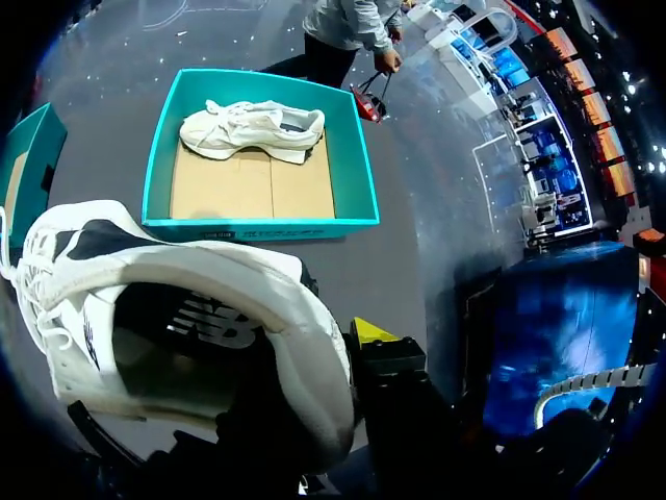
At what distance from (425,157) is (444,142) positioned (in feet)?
2.43

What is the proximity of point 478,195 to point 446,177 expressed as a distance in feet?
2.89

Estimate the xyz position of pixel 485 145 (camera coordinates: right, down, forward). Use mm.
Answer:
(3108, -1973, 3475)

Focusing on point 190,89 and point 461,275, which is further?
point 461,275

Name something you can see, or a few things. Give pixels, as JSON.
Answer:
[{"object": "shoe", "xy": [156, 302]}]

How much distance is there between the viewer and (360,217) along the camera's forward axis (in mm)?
411

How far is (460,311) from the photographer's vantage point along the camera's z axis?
201.1 centimetres

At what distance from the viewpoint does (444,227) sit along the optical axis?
2.09m

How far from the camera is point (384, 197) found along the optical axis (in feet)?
1.93

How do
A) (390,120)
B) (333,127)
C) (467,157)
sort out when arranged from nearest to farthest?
(333,127) → (390,120) → (467,157)

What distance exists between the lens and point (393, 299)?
1.798 ft

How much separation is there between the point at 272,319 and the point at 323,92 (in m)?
0.47

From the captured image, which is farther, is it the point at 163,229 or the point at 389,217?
the point at 389,217

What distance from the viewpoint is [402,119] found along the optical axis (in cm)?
217.1

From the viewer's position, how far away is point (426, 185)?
2.07m

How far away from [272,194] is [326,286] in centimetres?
22.4

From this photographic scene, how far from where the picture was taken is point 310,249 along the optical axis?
0.46 m

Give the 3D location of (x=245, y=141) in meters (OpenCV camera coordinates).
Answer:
(-0.166, -0.184, 0.354)
